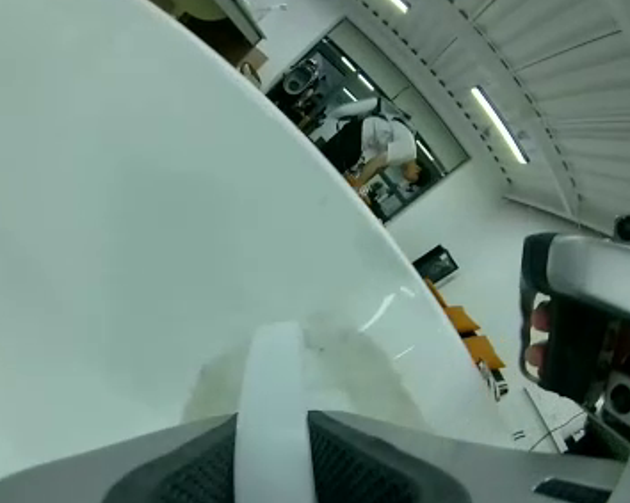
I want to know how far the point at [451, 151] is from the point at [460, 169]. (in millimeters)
350 mm
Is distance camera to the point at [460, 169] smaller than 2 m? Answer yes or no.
no
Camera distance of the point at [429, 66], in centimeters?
406.5 cm
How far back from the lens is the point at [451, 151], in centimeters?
458.5 cm
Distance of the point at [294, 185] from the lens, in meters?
0.188 m
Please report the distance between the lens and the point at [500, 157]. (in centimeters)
432.2 cm
